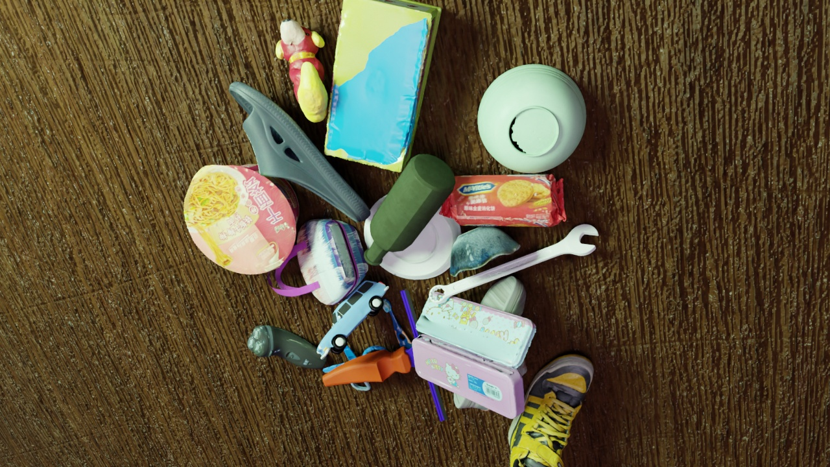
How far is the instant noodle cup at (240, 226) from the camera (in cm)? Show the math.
Opposite edges: (183, 213), (298, 213)
Physical size parallel to the image plane ≈ 17.9 cm
Apparent size = 298 - 183 = 115 px
Focal length ≈ 600 px
Depth = focal length * physical size / apparent size = 600 * 17.9 / 115 = 93.4 cm
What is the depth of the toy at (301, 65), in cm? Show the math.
Opposite edges: (298, 23), (304, 116)
Physical size parallel to the image plane ≈ 12.8 cm
Apparent size = sqrt((304 - 298)^2 + (116 - 23)^2) = 93 px
Depth = focal length * physical size / apparent size = 600 * 12.8 / 93 = 82.6 cm
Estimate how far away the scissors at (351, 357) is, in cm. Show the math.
Opposite edges: (322, 369), (371, 387)
Physical size parallel to the image plane ≈ 9.3 cm
Apparent size = sqrt((371 - 322)^2 + (387 - 369)^2) = 52 px
Depth = focal length * physical size / apparent size = 600 * 9.3 / 52 = 107.3 cm
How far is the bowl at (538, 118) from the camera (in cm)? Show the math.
Opposite edges: (477, 117), (586, 117)
Physical size parallel to the image plane ≈ 14.8 cm
Apparent size = 586 - 477 = 109 px
Depth = focal length * physical size / apparent size = 600 * 14.8 / 109 = 81.5 cm
